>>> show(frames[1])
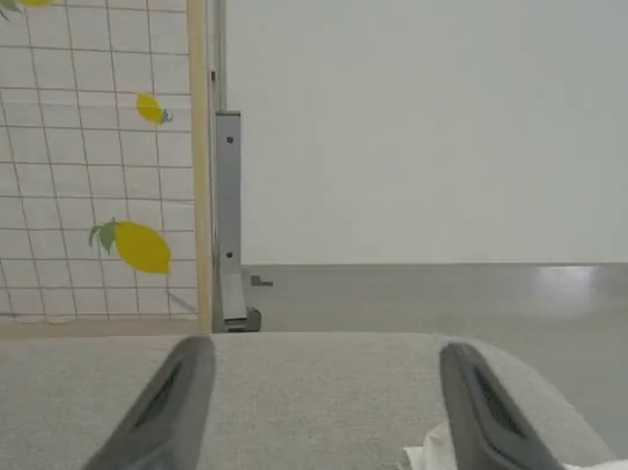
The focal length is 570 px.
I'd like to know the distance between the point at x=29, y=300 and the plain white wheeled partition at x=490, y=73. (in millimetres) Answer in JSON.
{"result_mm": 863}
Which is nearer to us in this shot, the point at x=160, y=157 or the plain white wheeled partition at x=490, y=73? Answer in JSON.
{"result": "point at x=160, y=157"}
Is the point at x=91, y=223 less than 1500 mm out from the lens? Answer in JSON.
{"result": true}
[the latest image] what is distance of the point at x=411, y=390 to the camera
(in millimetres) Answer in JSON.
{"result_mm": 375}
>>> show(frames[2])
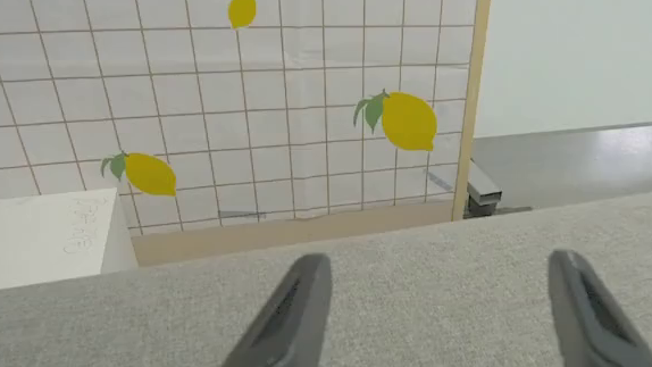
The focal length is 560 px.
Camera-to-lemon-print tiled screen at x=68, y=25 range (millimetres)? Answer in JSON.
{"result_mm": 651}
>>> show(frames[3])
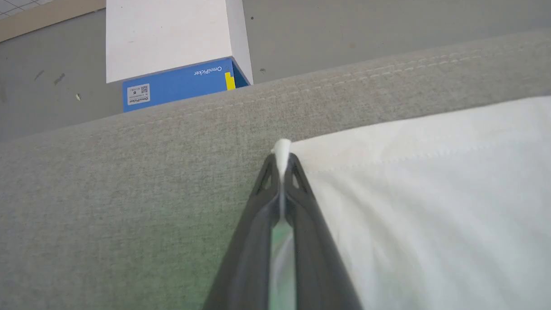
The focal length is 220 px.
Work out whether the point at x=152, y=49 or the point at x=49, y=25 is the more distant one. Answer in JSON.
{"result": "point at x=49, y=25"}
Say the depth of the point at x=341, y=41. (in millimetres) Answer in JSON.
{"result_mm": 467}
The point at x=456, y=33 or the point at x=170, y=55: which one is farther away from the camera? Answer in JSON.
{"result": "point at x=456, y=33"}
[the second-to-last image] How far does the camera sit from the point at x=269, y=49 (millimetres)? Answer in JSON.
{"result_mm": 700}
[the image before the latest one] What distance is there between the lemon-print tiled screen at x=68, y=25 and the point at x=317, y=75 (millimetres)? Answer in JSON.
{"result_mm": 271}
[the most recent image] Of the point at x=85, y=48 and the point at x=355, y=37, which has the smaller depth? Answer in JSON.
{"result": "point at x=355, y=37"}
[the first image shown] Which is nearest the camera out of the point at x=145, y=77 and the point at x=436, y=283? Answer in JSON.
{"result": "point at x=145, y=77"}
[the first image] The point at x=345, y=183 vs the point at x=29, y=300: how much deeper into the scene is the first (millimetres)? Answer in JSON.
{"result_mm": 183}
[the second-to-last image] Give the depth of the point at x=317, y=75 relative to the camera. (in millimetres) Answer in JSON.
{"result_mm": 726}
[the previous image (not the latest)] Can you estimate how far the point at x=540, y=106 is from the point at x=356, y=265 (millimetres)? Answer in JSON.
{"result_mm": 886}
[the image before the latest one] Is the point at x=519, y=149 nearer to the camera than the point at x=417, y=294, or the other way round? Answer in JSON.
{"result": "point at x=417, y=294"}
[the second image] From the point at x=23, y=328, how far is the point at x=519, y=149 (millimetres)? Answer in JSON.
{"result_mm": 1062}
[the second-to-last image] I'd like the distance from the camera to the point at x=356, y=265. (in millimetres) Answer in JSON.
{"result_mm": 246}
